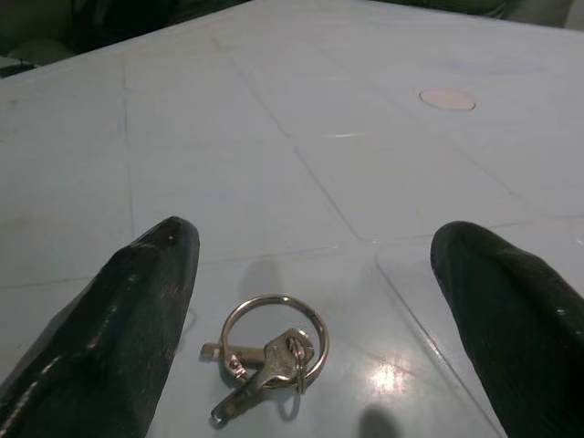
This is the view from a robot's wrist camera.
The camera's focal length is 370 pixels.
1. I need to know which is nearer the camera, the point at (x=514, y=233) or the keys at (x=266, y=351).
the keys at (x=266, y=351)
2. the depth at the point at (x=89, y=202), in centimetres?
I'd say 20.8cm.
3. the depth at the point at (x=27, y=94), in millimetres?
Maybe 311mm.
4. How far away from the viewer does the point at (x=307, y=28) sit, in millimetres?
I'd estimate 509mm.
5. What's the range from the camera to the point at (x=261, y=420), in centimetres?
Estimated at 12.3cm.
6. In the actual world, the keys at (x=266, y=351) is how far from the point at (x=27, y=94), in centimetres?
Somewhere around 31.4cm.
